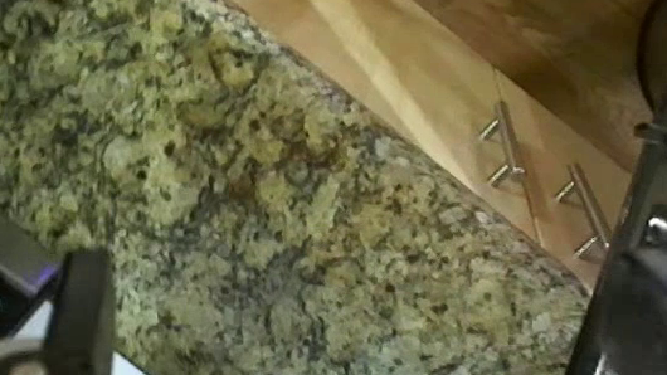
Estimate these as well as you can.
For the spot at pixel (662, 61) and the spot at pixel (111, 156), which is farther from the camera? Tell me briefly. Looks like the spot at pixel (662, 61).
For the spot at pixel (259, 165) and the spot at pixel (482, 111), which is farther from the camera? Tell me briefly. Looks like the spot at pixel (482, 111).
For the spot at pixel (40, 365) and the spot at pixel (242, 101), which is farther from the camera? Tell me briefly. Looks like the spot at pixel (242, 101).
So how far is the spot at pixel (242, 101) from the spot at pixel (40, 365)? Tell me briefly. Just about 443 millimetres.
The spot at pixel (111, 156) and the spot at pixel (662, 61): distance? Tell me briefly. Approximately 922 millimetres.
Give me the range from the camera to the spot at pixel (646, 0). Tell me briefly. It's roughly 1354 millimetres from the lens.
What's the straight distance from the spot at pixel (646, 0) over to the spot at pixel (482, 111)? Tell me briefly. I'd say 502 millimetres.
